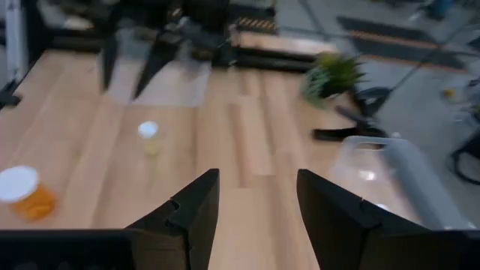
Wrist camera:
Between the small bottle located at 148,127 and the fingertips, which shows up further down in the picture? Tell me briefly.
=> The fingertips are further down in the picture.
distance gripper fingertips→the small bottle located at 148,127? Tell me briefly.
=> Close to 30.0 cm.
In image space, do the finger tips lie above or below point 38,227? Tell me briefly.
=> In the 2D image, the finger tips are above point 38,227.
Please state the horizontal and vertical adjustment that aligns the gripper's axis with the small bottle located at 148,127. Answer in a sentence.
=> Go 14.7 cm to the left and 6.0 cm down.
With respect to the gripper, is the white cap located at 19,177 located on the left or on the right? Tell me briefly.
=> My answer: left.
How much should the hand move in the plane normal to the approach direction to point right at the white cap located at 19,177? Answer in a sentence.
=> The in-plane displacement from the gripper axis to the white cap located at 19,177 amounts to 26.9 cm to the left and 8.9 cm down.
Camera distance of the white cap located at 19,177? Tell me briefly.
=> 28.3 cm, roughly.
